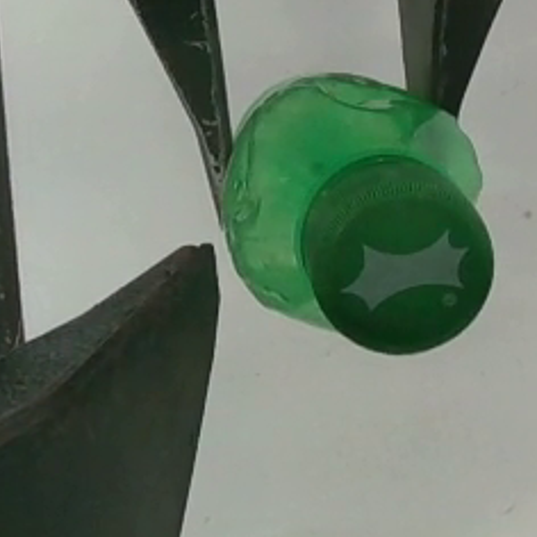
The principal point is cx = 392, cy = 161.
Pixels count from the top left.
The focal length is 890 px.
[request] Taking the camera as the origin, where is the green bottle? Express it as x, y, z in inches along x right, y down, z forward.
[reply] (-0.2, 0.4, 5.6)
